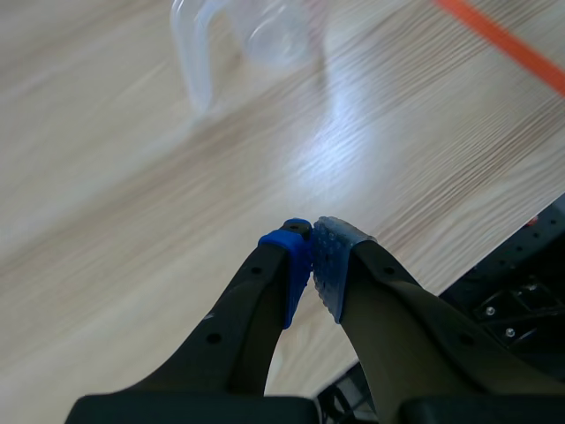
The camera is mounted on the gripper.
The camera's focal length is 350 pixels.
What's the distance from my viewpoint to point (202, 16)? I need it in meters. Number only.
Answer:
0.219
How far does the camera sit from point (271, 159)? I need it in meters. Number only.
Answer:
0.263
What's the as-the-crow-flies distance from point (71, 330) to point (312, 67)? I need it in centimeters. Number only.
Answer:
26.8
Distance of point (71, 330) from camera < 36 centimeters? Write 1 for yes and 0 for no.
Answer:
1
